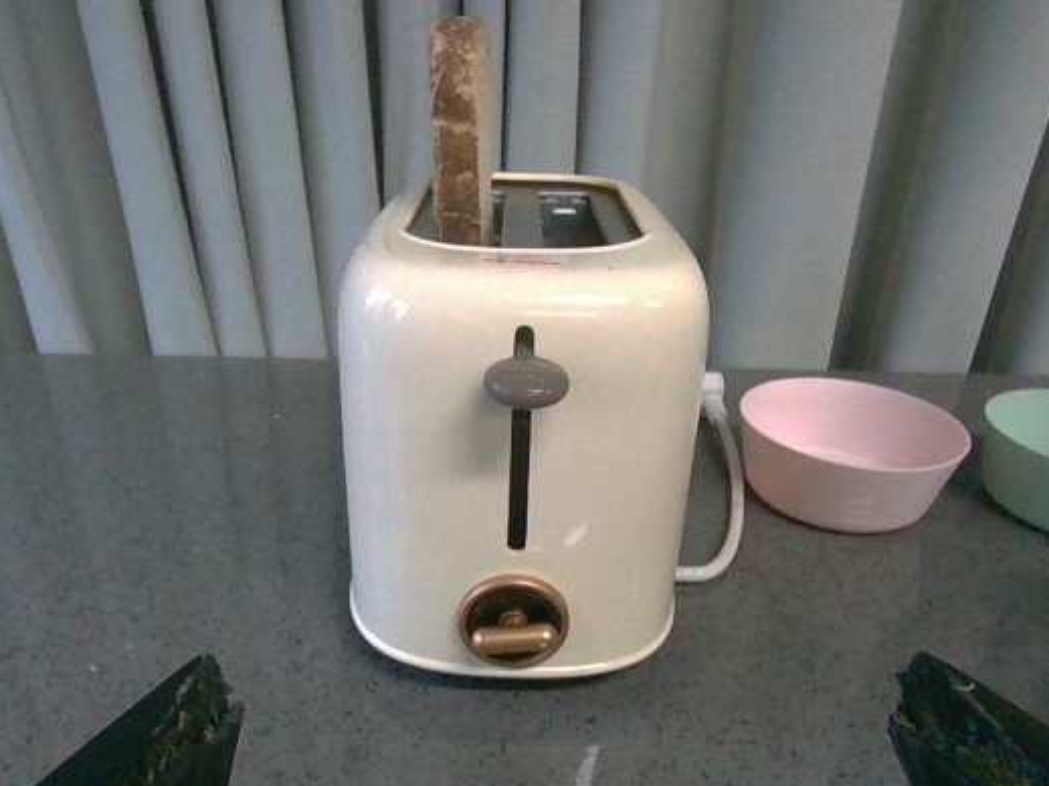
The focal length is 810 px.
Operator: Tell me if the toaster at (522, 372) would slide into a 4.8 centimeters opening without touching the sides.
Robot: No.
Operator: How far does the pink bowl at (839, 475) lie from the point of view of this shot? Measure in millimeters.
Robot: 393 millimeters.
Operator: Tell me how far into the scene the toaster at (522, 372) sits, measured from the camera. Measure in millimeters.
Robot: 222 millimeters.
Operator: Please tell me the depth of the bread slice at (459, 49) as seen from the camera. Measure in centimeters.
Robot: 28.8 centimeters.
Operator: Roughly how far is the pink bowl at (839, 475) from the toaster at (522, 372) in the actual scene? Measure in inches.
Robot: 9.4 inches.
